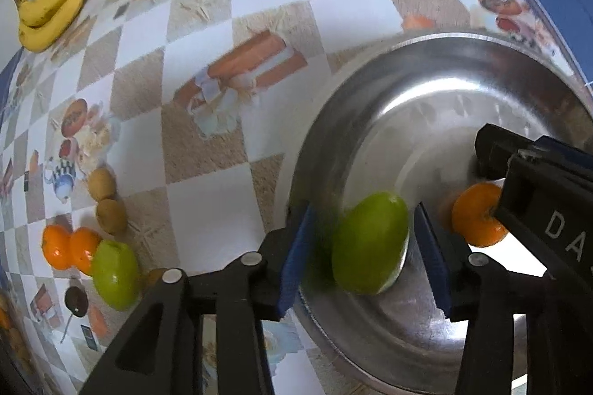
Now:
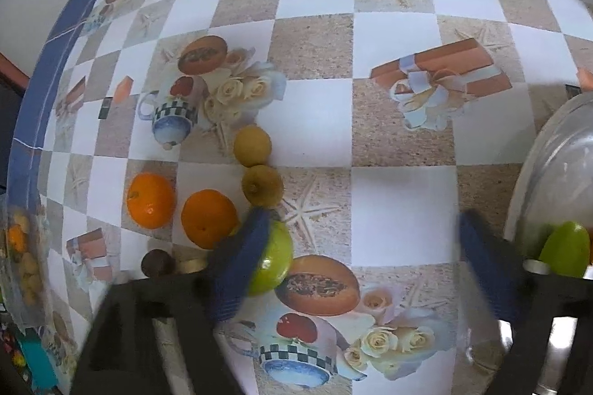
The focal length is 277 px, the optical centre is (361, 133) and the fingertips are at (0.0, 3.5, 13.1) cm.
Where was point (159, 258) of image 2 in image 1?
[73, 293]
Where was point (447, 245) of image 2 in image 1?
[251, 241]
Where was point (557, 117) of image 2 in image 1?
[341, 77]
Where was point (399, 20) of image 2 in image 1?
[199, 37]
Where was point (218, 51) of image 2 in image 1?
[82, 112]
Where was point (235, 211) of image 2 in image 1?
[100, 241]
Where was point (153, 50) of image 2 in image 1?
[46, 122]
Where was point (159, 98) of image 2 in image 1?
[54, 162]
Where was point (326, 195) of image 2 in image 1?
[154, 214]
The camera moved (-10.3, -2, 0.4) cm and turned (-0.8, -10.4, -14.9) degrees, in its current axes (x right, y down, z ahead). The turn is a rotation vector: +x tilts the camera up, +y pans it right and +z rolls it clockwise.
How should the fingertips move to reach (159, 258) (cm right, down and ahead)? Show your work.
Match in image 1: (73, 293)
Lens distortion: too large to triangulate
Estimated depth ≈ 14.0 cm
Right of the camera ≈ -14.1 cm
Down from the camera ≈ 8.7 cm
Offset = (right, down, depth) − fingertips = (-14.1, 8.7, 14.0) − (0.0, 3.5, 13.1) = (-14.1, 5.2, 0.9) cm
Between the fingers? no
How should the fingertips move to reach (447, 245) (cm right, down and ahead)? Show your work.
Match in image 1: (251, 241)
Lens distortion: too large to triangulate
Estimated depth ≈ 15.5 cm
Right of the camera ≈ 5.3 cm
Down from the camera ≈ 6.9 cm
Offset = (right, down, depth) − fingertips = (5.3, 6.9, 15.5) − (0.0, 3.5, 13.1) = (5.3, 3.4, 2.4) cm
Between the fingers? no
